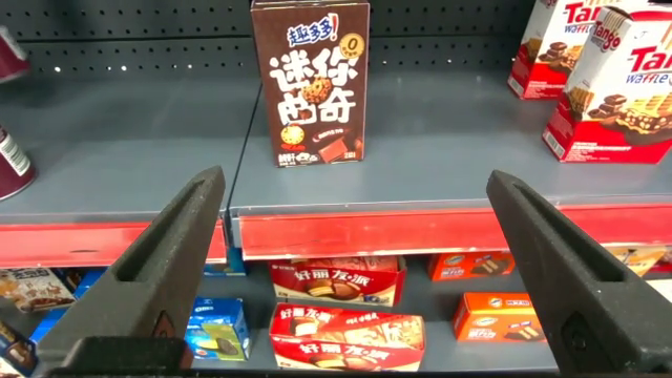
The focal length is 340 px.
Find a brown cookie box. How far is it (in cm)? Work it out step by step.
Location: (311, 82)
Edges: (263, 83), (366, 83)
Span in pixels = 366 - 263 = 103 px
Real span ≈ 8.7 cm
Distance from the camera = focal length * real span / span in pixels = 340 * 8.7 / 103 = 28.7 cm
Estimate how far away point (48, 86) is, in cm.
48.4
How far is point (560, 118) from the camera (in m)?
0.34
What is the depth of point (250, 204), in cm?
30.4
